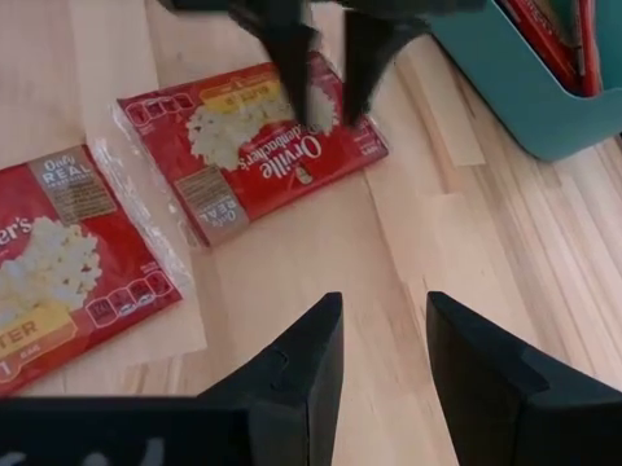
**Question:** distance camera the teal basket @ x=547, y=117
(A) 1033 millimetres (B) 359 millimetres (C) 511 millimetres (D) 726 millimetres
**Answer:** (B) 359 millimetres

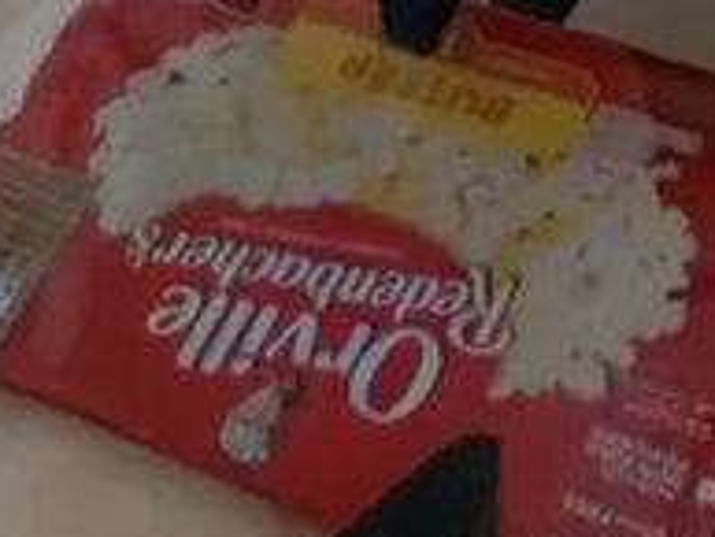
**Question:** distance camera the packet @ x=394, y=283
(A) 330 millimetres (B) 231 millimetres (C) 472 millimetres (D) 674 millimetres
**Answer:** (B) 231 millimetres

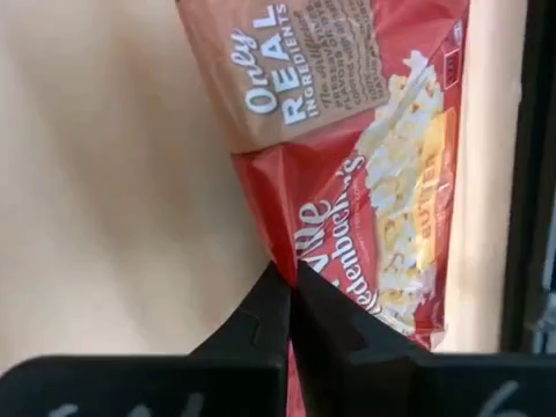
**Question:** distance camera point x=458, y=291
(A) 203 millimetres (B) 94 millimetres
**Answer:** (A) 203 millimetres

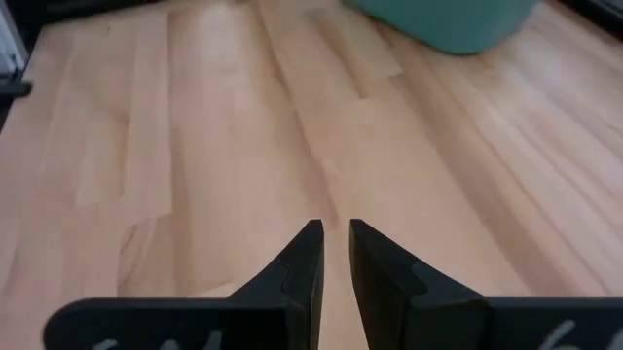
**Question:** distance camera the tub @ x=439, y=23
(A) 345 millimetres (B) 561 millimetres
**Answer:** (A) 345 millimetres

